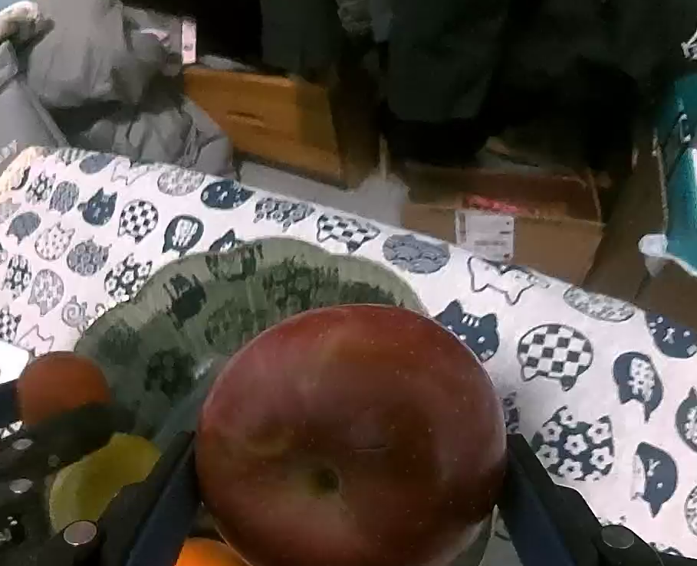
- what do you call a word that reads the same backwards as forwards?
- A palindrome
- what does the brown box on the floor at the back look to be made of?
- Cardboard
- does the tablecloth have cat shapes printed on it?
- Yes, it's printed with cat shapes.
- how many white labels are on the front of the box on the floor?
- There is one white label.
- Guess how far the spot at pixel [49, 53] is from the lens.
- 54.7 centimeters
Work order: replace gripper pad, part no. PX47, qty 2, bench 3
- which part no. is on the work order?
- PX47
